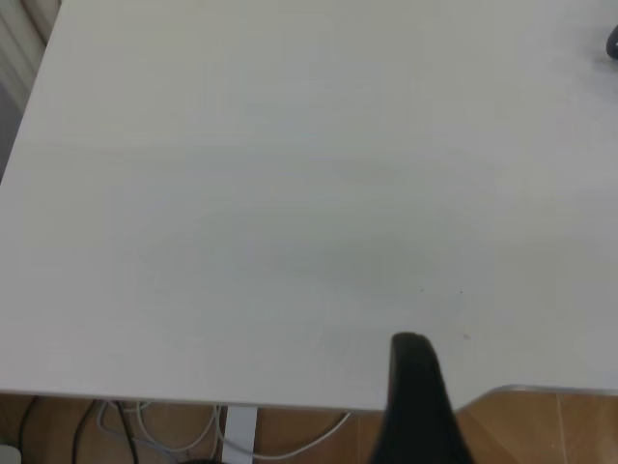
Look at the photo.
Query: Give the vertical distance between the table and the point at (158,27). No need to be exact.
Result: 0 centimeters.
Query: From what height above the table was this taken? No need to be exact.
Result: 47 centimeters.
